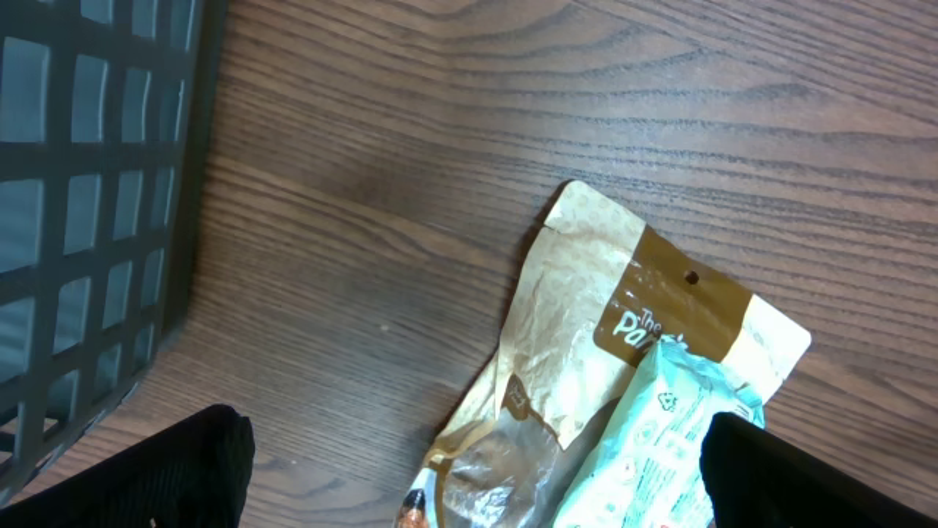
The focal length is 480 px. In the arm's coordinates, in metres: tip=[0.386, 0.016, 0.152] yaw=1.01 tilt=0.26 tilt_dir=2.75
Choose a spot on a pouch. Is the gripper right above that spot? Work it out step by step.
Pouch: at (601, 294)
Going straight down, the gripper lands at: (482, 270)
Error right in the image ≈ 0.056 m
Error up in the image ≈ -0.004 m
Image right, in the arm's axes = (cos(yaw), sin(yaw)) = (cos(1.01), sin(1.01)) = (0.532, 0.847)
Image up, in the arm's axes = (-sin(yaw), cos(yaw)) = (-0.847, 0.532)
Move = error right × image right + error up × image up = 0.056 × (0.532, 0.847) + (-0.004) × (-0.847, 0.532) = (0.033, 0.045) m
New position = tip + move = (0.386, 0.016) + (0.033, 0.045) = (0.419, 0.061) m
Distance to move = √(0.033² + 0.045²) = 0.056 m
Lined up (within 0.02 m)? 0.056 ≥ 0.02, so no
